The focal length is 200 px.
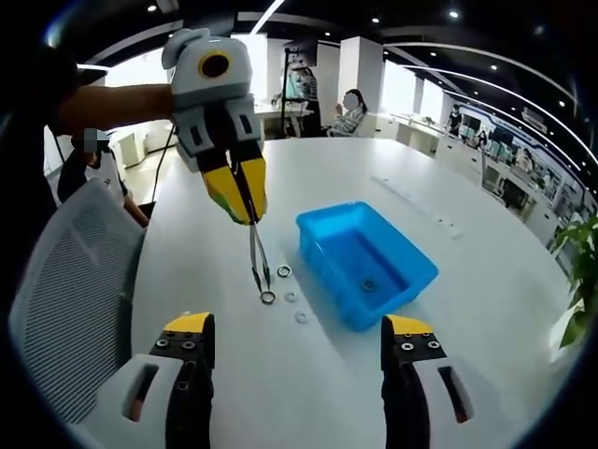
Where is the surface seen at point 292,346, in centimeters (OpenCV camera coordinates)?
(-0.7, 12.1, 17.8)

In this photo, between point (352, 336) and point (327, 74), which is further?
point (327, 74)

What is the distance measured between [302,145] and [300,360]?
73.4 cm

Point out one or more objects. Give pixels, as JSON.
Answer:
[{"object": "tweezers", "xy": [253, 254]}, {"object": "mesh chair", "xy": [70, 271]}]

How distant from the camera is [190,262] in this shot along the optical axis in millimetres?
256

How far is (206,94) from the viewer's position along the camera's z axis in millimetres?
132

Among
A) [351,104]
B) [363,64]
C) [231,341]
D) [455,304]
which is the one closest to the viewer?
[231,341]

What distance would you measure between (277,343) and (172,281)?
16.7cm

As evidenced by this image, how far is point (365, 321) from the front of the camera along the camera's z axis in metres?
0.163

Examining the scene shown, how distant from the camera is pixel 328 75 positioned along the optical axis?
3248 millimetres

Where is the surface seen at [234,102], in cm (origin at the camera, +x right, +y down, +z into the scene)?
(-6.4, -12.2, 15.5)

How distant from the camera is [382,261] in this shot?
27.1 cm

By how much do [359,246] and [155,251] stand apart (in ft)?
1.101

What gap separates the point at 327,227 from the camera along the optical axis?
297 mm

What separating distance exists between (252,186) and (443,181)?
2.416ft

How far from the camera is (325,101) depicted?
3.591 metres

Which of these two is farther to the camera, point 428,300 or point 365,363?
point 428,300

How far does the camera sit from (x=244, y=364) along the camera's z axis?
15.7 cm
